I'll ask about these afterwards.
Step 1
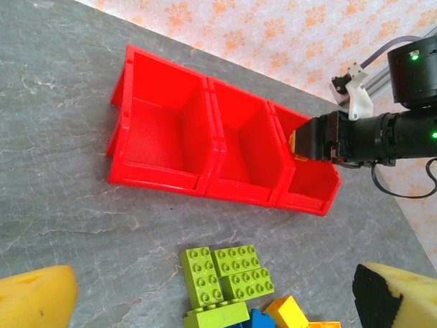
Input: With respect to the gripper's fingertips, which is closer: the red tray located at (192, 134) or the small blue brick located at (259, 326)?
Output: The small blue brick
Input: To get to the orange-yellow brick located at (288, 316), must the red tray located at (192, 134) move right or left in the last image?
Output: Right
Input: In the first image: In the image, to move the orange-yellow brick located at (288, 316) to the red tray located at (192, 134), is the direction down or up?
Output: Up
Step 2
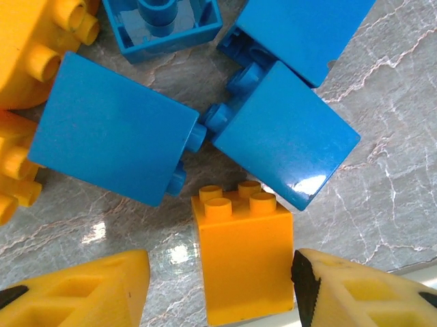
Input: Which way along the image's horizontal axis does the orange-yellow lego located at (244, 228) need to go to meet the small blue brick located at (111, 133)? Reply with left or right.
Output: Left
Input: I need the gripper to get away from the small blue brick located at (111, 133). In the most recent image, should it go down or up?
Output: Down
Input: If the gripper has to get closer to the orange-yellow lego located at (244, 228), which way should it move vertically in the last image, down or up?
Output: Up
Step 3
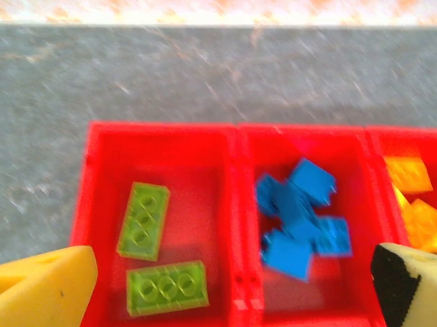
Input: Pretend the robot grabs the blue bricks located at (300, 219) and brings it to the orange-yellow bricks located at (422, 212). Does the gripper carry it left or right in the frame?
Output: Right
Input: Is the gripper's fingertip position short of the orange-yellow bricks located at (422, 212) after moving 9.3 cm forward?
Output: Yes
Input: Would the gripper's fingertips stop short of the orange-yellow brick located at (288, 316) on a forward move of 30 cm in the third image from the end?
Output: No
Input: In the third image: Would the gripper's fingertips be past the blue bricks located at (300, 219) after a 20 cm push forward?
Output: Yes
